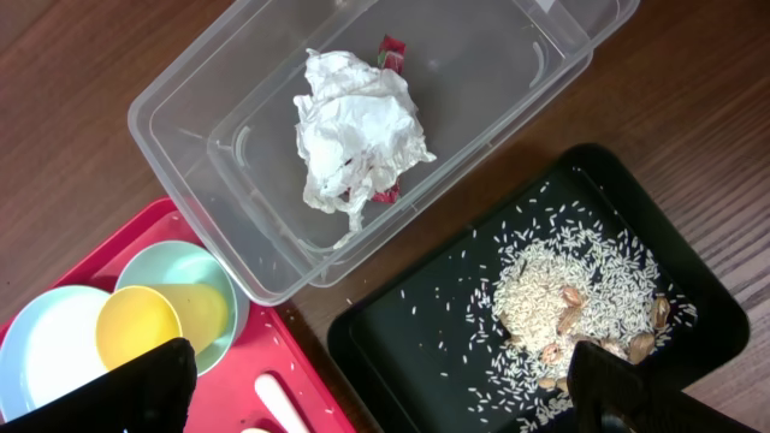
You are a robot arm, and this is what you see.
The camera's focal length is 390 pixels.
the tissue @ (359,130) side relative to gripper (left/right): left
pre-approach TCP alignment for the black tray @ (391,360): 0.008 m to the right, 0.193 m down
the yellow cup @ (159,313) left-right relation to gripper: left
